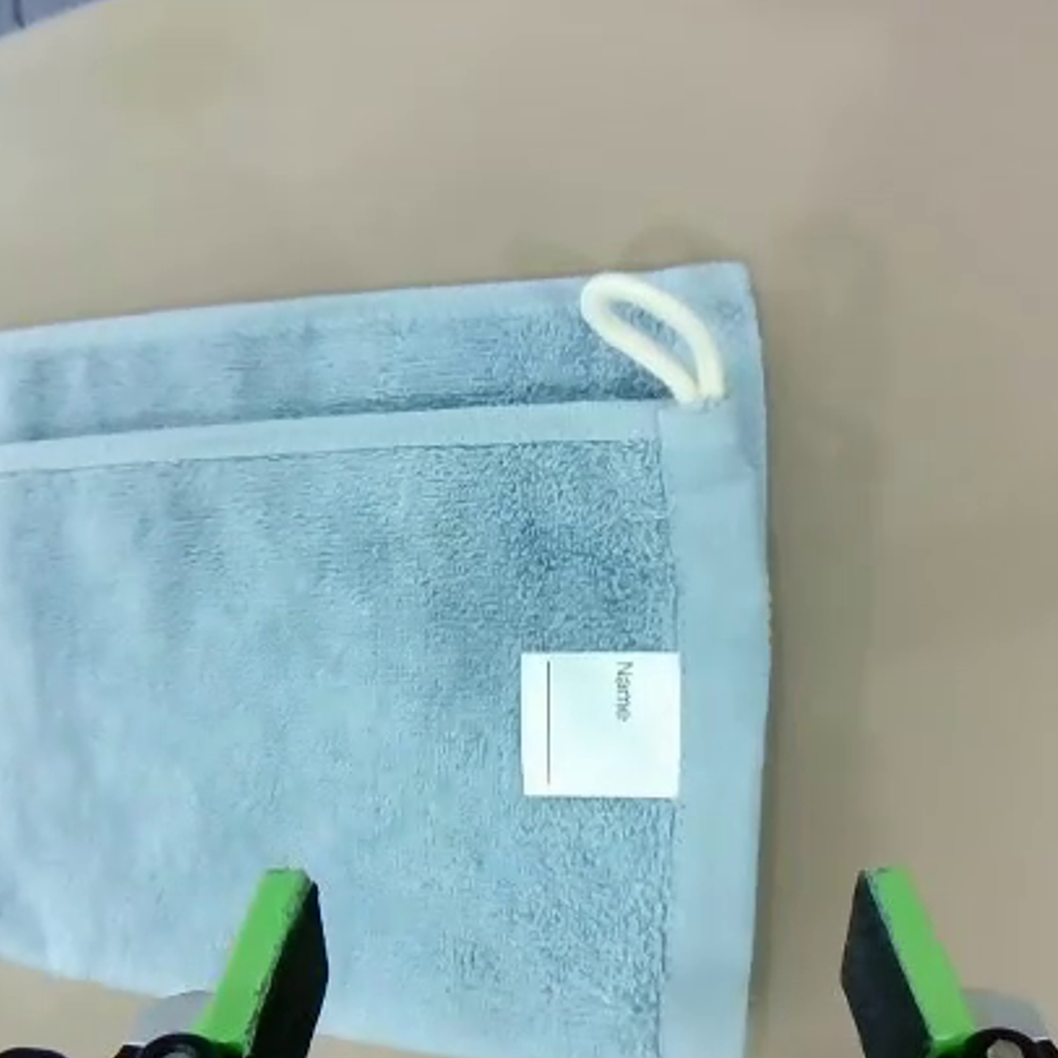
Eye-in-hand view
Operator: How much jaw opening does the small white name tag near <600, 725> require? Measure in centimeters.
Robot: 3.5 centimeters
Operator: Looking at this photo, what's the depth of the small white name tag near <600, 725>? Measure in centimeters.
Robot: 20.7 centimeters
